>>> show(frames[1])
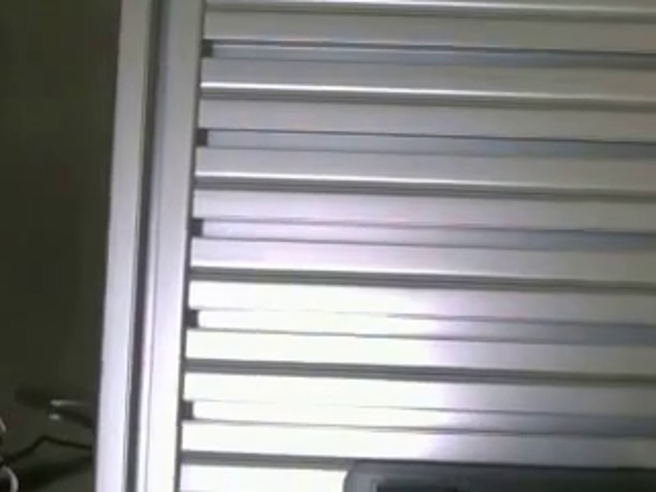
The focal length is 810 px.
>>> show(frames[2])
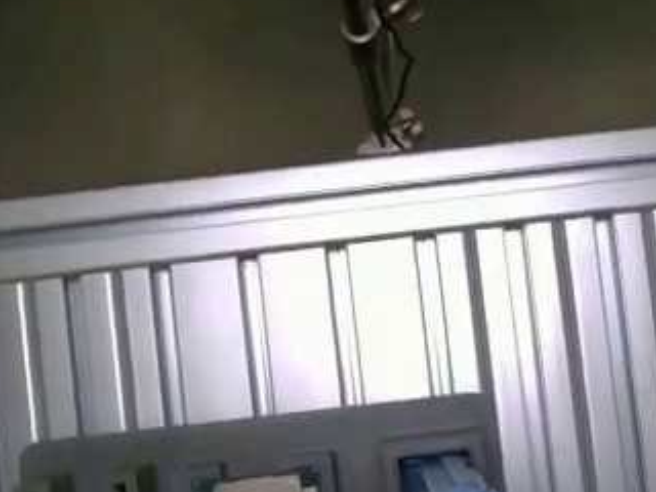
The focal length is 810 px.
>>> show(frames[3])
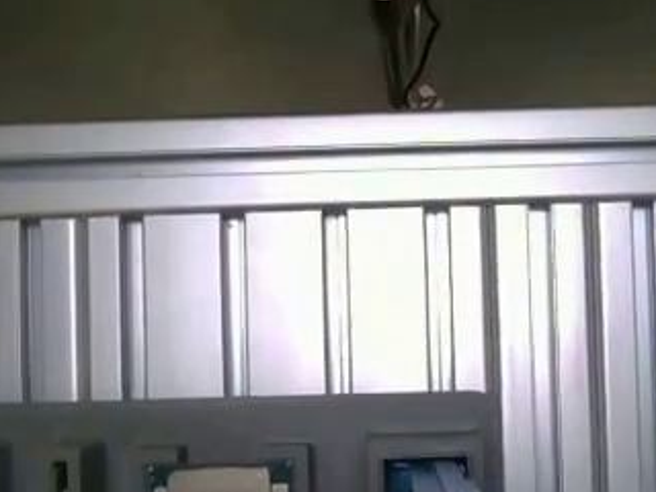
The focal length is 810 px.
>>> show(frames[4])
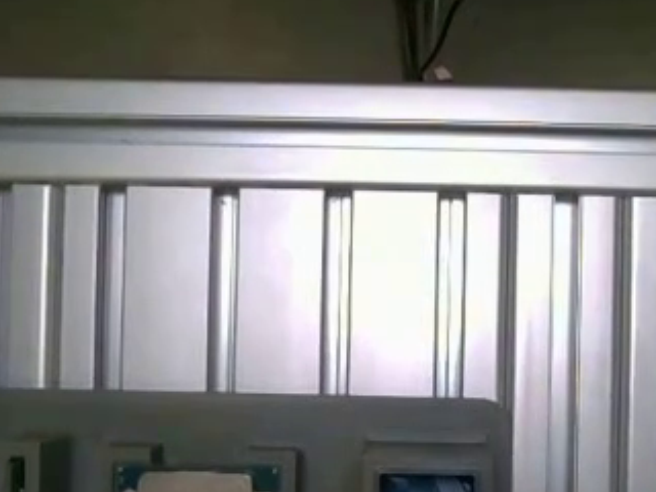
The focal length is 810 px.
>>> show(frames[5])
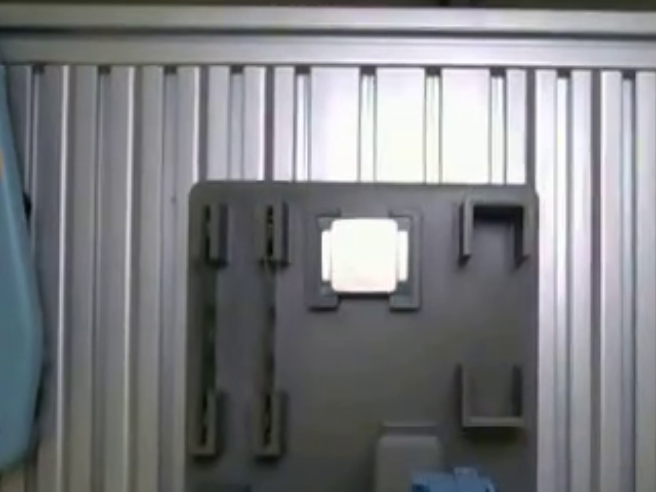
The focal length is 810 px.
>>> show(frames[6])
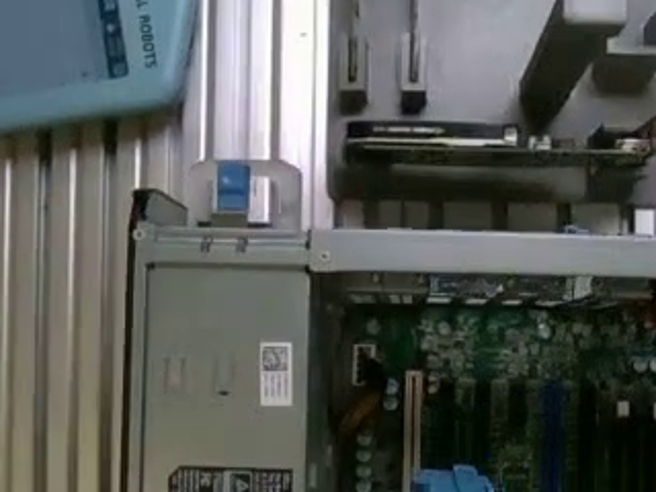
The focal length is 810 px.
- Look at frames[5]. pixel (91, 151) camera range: 50.7 cm
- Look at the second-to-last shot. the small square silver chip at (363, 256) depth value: 46.1 cm
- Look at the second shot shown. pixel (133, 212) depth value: 36.9 cm
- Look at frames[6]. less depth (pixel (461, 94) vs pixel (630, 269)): pixel (630, 269)
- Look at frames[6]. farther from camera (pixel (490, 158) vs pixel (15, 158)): pixel (15, 158)
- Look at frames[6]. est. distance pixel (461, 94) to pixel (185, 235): 22.4 cm
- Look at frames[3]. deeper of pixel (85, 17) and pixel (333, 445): pixel (85, 17)
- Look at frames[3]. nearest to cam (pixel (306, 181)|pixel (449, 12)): pixel (306, 181)
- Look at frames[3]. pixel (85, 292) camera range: 32.1 cm
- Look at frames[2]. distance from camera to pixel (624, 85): 116.6 cm
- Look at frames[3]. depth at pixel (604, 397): 29.3 cm
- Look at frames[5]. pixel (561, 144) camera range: 48.1 cm
